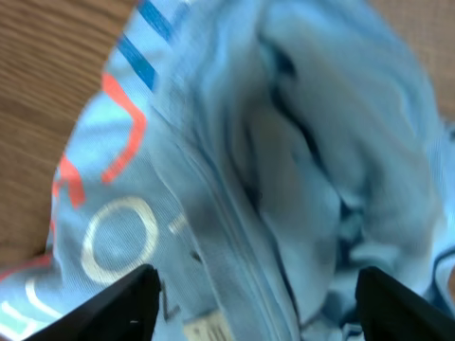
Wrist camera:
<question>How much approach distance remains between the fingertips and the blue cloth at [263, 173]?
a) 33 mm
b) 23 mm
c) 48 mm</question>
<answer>a</answer>
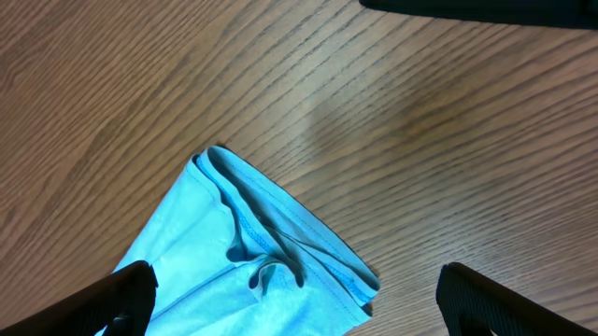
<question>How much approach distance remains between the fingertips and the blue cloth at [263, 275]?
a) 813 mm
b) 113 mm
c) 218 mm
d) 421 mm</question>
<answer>b</answer>
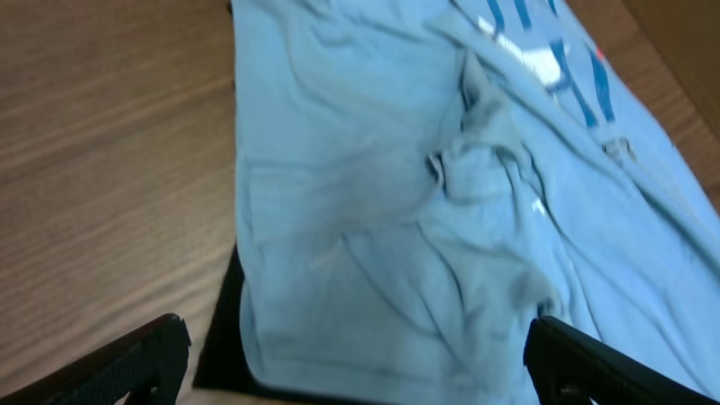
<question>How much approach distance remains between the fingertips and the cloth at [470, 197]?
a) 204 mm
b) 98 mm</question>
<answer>b</answer>
